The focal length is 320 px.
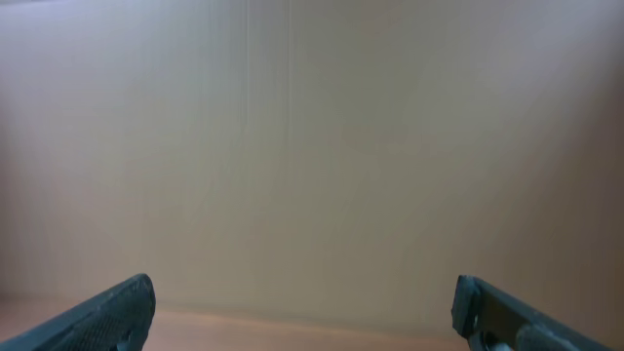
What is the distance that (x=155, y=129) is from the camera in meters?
0.715

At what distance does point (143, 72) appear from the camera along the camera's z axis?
70.0 cm

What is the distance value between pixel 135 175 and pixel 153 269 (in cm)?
22.7

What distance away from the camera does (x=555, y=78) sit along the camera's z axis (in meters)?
0.553

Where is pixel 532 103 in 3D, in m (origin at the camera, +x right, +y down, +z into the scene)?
(0.402, -0.127, 0.564)

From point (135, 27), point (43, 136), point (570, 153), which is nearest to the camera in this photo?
point (570, 153)

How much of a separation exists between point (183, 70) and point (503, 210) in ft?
2.312

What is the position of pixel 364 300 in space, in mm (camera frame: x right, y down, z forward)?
(114, 261, 651)

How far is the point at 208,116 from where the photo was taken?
2.256 ft

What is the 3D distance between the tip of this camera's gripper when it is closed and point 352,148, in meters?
0.553

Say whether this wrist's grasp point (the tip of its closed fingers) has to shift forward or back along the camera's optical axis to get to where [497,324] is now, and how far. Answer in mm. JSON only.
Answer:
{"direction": "back", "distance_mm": 19}

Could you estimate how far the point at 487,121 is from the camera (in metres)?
0.580

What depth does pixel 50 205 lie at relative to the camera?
0.786 metres

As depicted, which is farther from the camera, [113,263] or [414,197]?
[113,263]

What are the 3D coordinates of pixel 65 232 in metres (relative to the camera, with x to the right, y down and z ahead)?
(-0.611, 0.146, 0.787)

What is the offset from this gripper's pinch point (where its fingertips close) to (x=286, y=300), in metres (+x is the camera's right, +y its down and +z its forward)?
(-0.050, 0.240, 0.592)

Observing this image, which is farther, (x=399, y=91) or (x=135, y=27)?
(x=135, y=27)

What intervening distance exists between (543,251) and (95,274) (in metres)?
0.993

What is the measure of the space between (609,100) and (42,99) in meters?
1.186

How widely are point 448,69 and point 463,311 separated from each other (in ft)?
1.920

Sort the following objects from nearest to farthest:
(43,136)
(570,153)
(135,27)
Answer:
(570,153) < (135,27) < (43,136)

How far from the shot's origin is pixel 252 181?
0.685 metres

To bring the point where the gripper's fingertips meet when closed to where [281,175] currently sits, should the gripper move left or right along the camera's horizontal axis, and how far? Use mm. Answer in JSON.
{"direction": "left", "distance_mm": 59}

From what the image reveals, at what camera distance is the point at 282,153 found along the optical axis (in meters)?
0.665

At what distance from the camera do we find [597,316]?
563 mm

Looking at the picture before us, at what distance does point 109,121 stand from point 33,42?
0.258 metres

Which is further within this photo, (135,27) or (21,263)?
(21,263)
